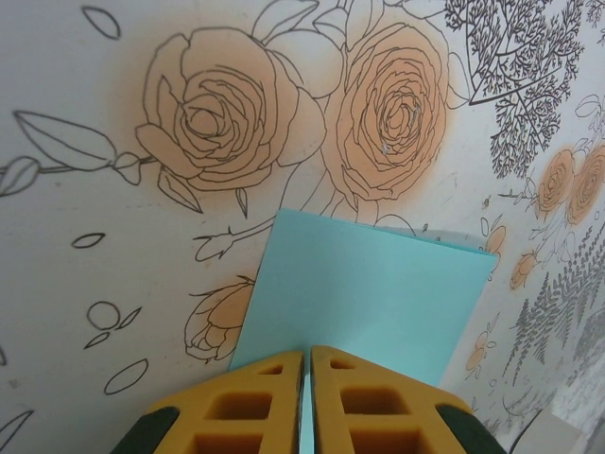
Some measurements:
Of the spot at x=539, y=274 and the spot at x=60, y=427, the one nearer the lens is the spot at x=60, y=427.
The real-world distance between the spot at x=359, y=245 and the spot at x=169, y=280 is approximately 1.8 inches.
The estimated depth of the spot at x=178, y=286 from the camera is 2.6 inches.
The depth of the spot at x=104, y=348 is 2.5 inches.
